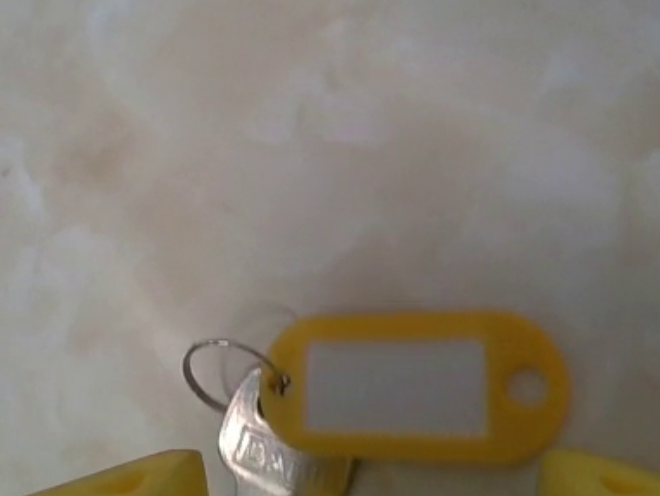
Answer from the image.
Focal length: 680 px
Input: Rotate this picture by 180°. Which side is the dangling key near (285, 483) on relative to the yellow tag near (458, 387), left or right?
Output: right
Input: Reading the objects left to right like words in a sentence, does the yellow tag near (458, 387) come before or after the dangling key near (285, 483)?
Output: after
Input: Reading the image from its top edge downward, does the yellow tag near (458, 387) come before the dangling key near (285, 483)?
Output: yes
